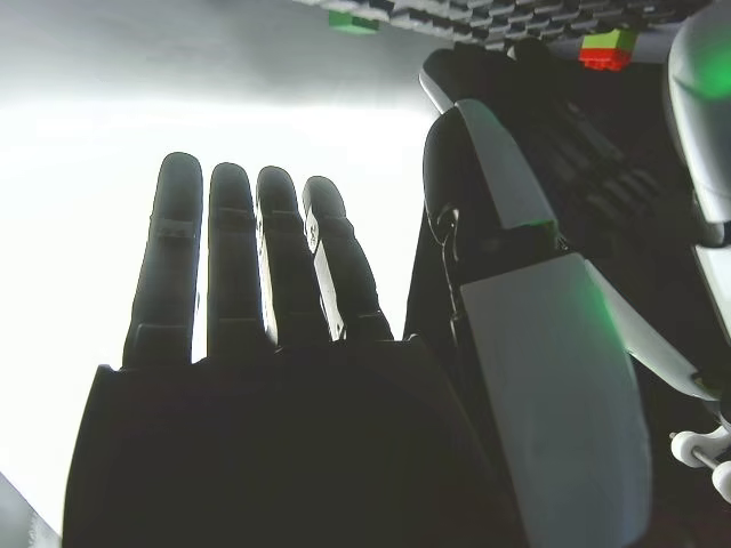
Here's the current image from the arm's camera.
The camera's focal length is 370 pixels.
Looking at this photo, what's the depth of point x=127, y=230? 300 mm
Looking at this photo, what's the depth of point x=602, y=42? 274 mm
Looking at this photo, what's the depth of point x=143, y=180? 290 mm
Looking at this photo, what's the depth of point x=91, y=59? 234 mm
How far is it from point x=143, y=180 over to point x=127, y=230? 44 mm
